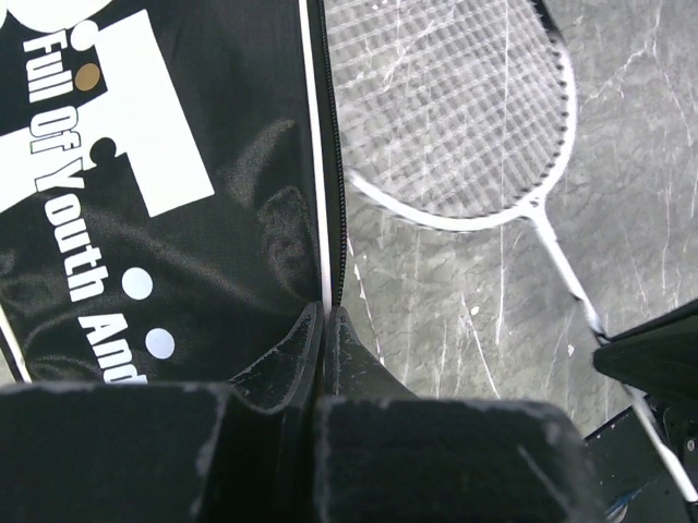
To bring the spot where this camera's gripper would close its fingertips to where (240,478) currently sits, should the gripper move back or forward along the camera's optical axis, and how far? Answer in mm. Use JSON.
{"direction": "back", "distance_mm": 109}

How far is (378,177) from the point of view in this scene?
28.5 cm

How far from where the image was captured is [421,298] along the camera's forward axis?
0.953 feet

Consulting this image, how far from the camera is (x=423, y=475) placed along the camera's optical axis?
0.099ft

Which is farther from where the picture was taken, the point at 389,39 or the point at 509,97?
the point at 509,97

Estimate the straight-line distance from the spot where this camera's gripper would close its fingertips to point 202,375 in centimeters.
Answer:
6.3

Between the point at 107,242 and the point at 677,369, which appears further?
the point at 677,369

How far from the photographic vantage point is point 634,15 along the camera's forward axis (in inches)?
17.37

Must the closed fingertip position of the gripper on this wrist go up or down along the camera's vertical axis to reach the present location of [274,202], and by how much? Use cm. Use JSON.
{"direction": "up", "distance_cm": 4.3}

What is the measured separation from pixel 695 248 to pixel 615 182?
0.141 meters

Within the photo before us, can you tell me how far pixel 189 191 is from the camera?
0.563ft

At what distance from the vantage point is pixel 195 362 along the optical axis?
17.1cm

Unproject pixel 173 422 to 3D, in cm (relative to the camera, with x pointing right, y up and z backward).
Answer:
(-1.3, -1.2, -3.2)

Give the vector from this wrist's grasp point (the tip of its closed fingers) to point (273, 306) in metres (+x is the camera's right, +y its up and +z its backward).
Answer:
(-0.023, 0.001, -0.020)

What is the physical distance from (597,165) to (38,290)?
1.407ft

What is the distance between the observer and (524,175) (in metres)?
0.346

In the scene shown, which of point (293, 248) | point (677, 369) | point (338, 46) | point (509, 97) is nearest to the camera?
point (293, 248)

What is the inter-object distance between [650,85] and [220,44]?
46.7 cm

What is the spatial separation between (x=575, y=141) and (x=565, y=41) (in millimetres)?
94

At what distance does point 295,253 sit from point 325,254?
2.7 centimetres

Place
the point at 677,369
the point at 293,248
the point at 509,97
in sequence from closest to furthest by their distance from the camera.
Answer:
the point at 293,248 < the point at 677,369 < the point at 509,97

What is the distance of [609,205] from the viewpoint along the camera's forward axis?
39.1 centimetres

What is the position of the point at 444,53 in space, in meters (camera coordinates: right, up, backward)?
(0.073, 0.159, -0.321)

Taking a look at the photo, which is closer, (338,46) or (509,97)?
(338,46)

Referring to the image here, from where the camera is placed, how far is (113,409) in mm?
33

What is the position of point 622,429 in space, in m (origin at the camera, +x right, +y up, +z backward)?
(0.239, -0.144, -0.367)

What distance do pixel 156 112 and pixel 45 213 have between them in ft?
0.200
